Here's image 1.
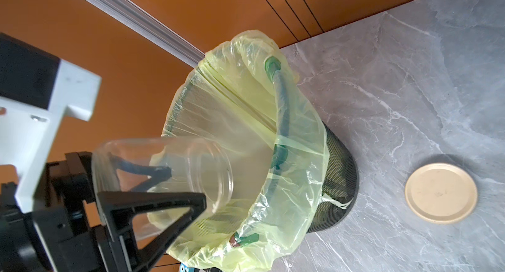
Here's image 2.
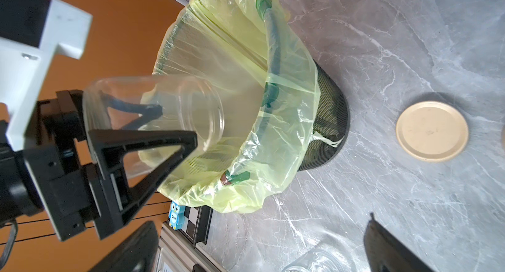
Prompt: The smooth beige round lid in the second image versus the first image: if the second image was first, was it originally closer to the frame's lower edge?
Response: no

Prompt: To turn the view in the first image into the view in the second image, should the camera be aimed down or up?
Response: down

